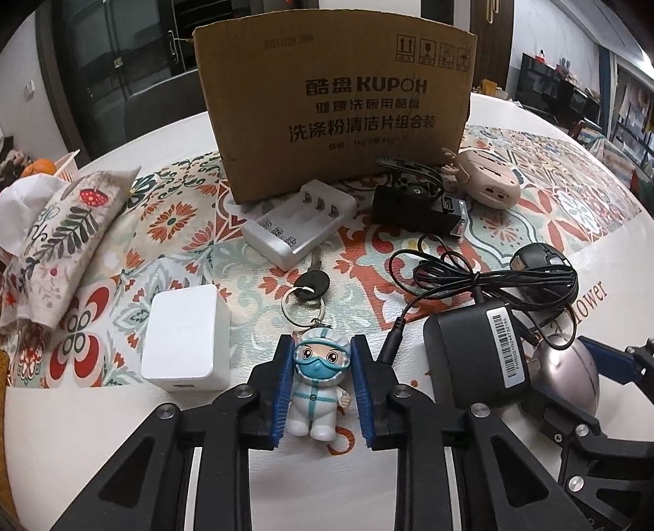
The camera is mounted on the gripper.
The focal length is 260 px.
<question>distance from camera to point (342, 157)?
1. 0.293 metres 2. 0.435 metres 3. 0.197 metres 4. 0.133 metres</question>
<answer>3</answer>
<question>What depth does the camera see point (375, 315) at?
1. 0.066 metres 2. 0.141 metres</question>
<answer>2</answer>
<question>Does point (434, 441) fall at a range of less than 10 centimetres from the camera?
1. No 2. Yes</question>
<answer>2</answer>
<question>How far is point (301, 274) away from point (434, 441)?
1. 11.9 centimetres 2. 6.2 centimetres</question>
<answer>1</answer>
